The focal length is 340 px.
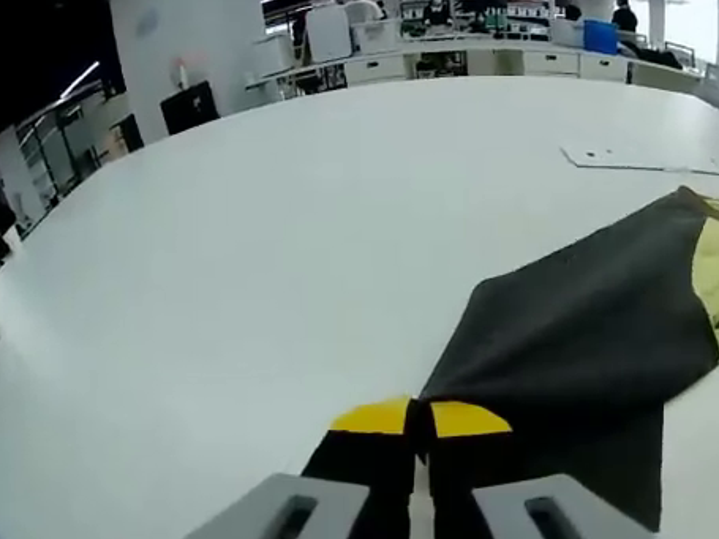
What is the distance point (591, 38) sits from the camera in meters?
1.514

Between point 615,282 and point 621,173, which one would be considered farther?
point 621,173

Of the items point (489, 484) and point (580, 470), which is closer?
point (489, 484)

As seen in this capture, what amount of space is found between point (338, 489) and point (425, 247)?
0.635 feet

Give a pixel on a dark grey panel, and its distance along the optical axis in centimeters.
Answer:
(588,345), 13.1 centimeters

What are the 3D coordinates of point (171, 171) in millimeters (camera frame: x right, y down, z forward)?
(-405, -196, 602)

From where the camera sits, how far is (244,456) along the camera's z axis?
0.145 m

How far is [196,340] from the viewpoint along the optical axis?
216mm

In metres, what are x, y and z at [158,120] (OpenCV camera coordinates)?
(-1.613, -1.098, 2.058)

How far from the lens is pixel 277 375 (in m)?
0.181

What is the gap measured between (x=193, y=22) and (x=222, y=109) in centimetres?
74.3

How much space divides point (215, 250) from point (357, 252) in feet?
0.486

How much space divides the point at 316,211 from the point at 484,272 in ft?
0.569

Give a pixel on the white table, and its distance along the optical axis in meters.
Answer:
(256, 282), 0.250 meters

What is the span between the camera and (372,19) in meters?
3.237

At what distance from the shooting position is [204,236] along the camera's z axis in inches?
13.03

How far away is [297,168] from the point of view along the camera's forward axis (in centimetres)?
41.4

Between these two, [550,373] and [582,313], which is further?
[582,313]

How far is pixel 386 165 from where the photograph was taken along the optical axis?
14.34 inches
